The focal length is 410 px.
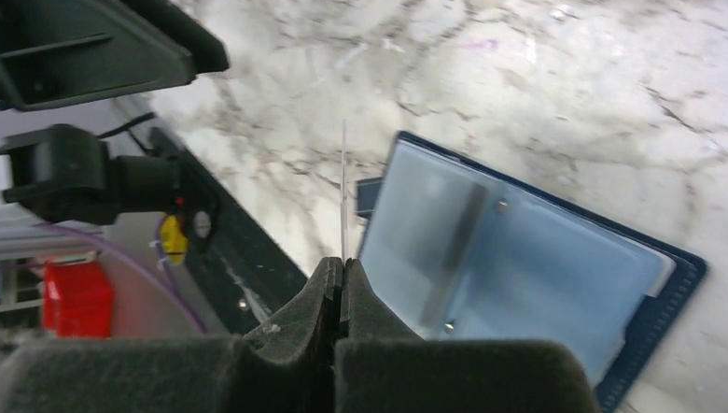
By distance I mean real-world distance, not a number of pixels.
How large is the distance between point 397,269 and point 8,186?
0.349 metres

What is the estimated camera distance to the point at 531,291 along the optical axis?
0.183m

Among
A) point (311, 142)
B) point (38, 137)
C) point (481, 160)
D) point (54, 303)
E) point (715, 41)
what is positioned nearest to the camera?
point (715, 41)

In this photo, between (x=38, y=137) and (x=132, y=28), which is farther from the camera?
(x=38, y=137)

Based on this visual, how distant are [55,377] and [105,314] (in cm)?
80.5

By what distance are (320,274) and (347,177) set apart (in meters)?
0.159

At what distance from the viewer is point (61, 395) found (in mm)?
30

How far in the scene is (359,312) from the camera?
3.59 inches

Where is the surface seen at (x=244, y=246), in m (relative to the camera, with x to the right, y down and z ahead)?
(-0.112, 0.037, 0.377)

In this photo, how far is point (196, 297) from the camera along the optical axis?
0.450 m

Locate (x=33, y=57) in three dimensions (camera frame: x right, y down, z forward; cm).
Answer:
(-14.3, -6.4, 17.3)

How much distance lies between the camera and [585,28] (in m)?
0.173

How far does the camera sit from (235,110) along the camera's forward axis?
376 mm

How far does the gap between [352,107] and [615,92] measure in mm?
153

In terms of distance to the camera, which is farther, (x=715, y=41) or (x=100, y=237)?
(x=100, y=237)

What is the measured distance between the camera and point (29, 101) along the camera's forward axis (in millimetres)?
177

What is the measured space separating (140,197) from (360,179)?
0.286m

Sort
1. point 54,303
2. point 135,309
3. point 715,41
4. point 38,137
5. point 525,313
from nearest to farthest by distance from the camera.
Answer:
point 715,41, point 525,313, point 38,137, point 135,309, point 54,303

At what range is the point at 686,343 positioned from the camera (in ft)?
0.499

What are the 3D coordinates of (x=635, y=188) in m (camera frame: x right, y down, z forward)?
(0.109, -0.007, 0.162)

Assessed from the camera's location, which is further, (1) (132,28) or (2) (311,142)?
(2) (311,142)

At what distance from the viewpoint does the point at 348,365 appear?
0.032 meters

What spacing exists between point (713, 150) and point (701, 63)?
0.105 ft
